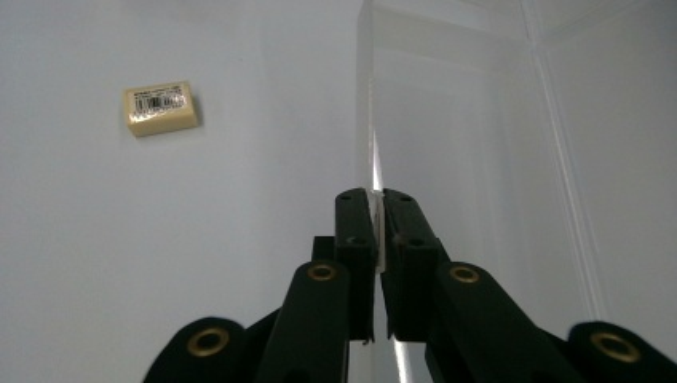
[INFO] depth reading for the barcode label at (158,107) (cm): 17.6
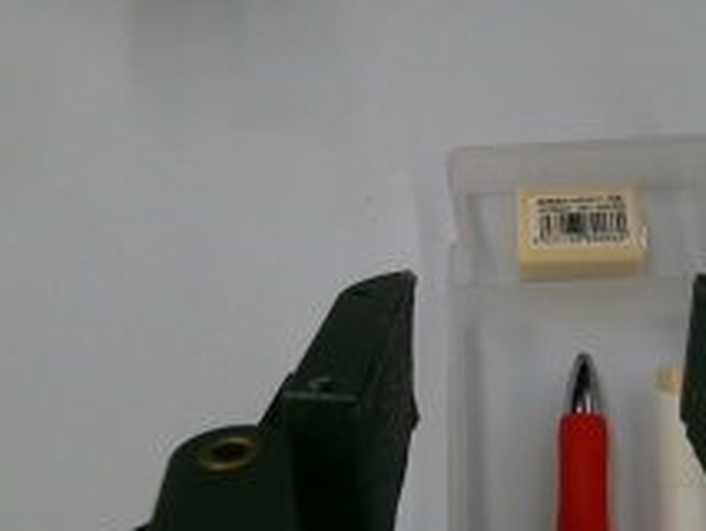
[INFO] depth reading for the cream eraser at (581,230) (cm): 17.8
